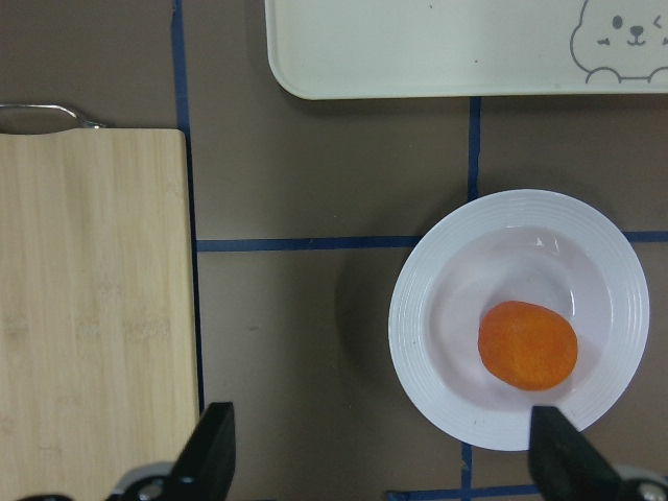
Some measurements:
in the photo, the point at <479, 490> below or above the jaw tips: Below.
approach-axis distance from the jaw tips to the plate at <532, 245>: 10in.
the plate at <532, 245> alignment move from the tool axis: 6in right, then 1in up.
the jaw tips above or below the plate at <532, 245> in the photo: Below.
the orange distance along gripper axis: 8in.
